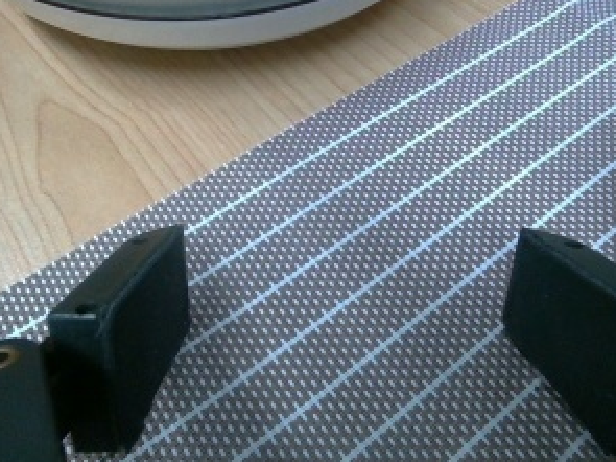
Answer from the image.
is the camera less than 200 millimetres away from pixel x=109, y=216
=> yes
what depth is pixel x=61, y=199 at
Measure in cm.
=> 11.9 centimetres
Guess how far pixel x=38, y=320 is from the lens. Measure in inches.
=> 4.0 inches
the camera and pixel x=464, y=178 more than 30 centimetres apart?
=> no
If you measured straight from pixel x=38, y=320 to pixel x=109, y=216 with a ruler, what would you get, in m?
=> 0.030 metres
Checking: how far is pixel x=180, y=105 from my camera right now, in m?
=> 0.136 metres
